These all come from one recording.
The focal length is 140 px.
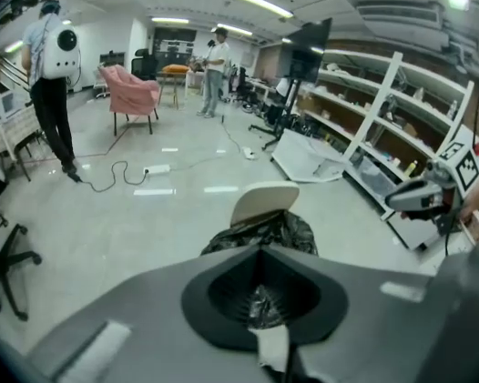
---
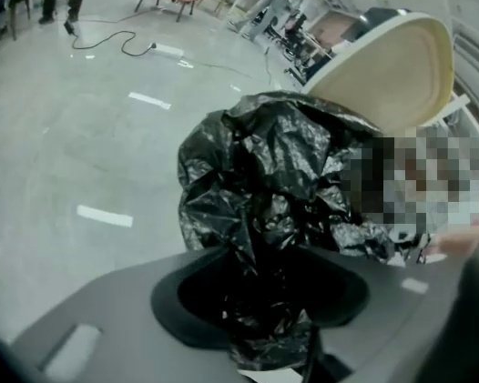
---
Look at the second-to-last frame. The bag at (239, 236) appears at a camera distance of 39.6 cm.
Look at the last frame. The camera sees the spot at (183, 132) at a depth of 52.4 cm.
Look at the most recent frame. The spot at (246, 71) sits 95.6 cm from the camera.
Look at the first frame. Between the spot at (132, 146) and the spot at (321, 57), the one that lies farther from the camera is the spot at (132, 146).
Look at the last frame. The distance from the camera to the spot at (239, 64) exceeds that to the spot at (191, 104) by 36.3 cm.
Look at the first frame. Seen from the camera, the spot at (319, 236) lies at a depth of 99.5 cm.
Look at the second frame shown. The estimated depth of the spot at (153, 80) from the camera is 50.8 cm.
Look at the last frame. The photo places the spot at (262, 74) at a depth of 109.0 cm.
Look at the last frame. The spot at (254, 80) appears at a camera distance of 96.3 cm.
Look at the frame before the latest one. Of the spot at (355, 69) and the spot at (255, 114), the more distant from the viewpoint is the spot at (255, 114).
